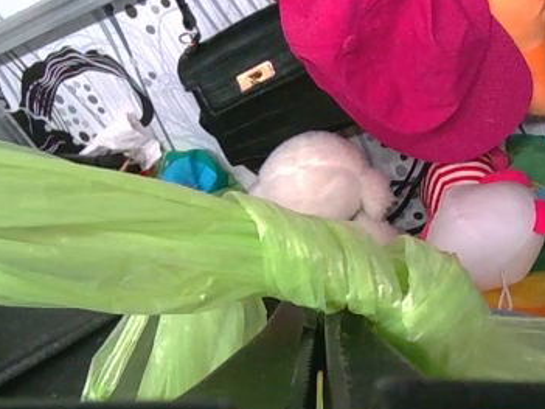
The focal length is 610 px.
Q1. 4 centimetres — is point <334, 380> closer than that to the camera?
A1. No

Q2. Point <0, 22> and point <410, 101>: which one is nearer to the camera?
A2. Point <410, 101>

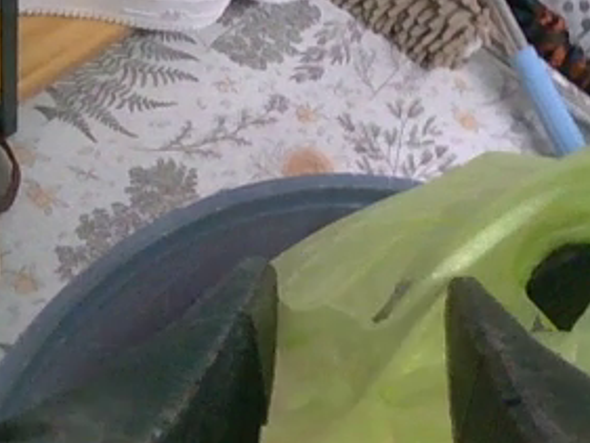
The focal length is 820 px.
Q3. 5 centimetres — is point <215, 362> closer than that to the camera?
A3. No

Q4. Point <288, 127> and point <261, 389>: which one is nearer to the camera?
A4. Point <261, 389>

